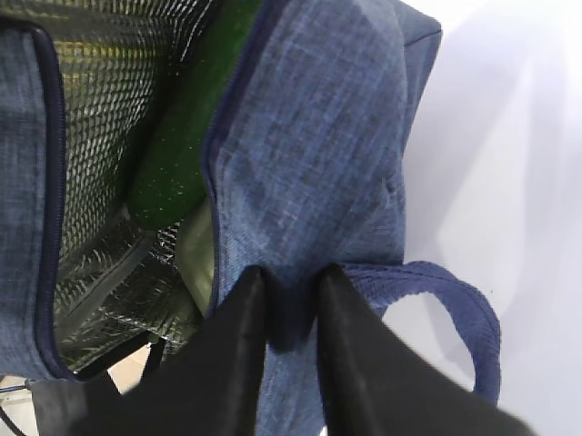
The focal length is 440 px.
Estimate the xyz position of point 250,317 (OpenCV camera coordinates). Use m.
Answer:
(-0.009, 0.024, 0.090)

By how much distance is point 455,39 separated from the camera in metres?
0.281

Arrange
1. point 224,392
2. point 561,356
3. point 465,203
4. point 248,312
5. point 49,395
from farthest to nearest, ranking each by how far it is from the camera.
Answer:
point 49,395, point 465,203, point 561,356, point 248,312, point 224,392

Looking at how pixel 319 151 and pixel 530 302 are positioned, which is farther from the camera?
pixel 530 302

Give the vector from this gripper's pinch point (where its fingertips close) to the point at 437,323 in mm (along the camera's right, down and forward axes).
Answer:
(82, 43, 128)

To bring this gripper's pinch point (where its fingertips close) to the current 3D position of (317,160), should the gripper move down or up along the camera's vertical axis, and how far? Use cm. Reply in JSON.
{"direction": "up", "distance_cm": 3.5}

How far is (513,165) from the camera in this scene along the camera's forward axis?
0.785 ft

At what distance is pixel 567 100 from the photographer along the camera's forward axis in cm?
22.8

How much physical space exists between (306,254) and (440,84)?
0.211 meters

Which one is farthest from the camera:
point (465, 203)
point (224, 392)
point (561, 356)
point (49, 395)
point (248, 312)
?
point (49, 395)

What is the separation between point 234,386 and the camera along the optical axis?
0.221 ft

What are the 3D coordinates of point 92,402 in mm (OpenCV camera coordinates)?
(-197, 198, 441)

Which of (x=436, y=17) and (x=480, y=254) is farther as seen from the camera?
(x=436, y=17)

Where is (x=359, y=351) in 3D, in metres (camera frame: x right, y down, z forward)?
(0.012, 0.026, 0.078)

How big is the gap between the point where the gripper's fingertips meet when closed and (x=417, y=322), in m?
0.160

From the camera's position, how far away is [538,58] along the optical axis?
9.57 inches

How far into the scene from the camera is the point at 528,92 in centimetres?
24.4

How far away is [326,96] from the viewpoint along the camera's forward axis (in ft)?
0.332

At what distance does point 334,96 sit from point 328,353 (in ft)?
0.184

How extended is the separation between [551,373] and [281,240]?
17.2 cm

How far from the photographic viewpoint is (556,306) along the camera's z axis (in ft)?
0.694

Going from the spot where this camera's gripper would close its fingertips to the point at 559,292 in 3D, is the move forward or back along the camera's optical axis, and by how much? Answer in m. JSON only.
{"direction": "forward", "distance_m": 0.090}

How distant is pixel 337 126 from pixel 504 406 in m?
0.188

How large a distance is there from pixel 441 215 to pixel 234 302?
19.2 cm

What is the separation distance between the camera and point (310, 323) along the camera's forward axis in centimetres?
12.0

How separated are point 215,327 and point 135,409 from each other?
26 millimetres
